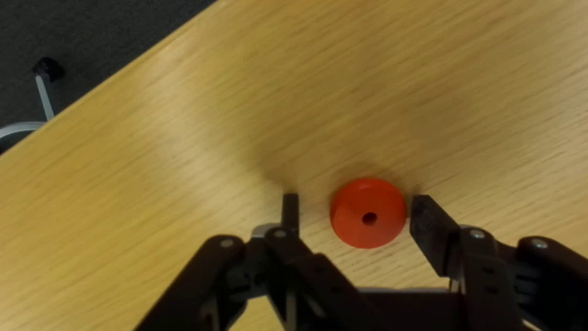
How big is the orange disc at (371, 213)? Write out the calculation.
Actual size ≈ 3.7 cm
Edge pixels: (329, 213), (407, 213)
Size in the image = 407 − 329 = 78 px
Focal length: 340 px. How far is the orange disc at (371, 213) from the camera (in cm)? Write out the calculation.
Distance from the camera = focal length × actual size / size in the image = 340 × 3.7 / 78 = 16.1 cm
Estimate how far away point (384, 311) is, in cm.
8.7
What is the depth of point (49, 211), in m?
0.166
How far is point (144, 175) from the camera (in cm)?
16.0
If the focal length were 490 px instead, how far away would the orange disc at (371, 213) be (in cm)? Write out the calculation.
Distance from the camera = focal length × actual size / size in the image = 490 × 3.7 / 78 = 23.2 cm
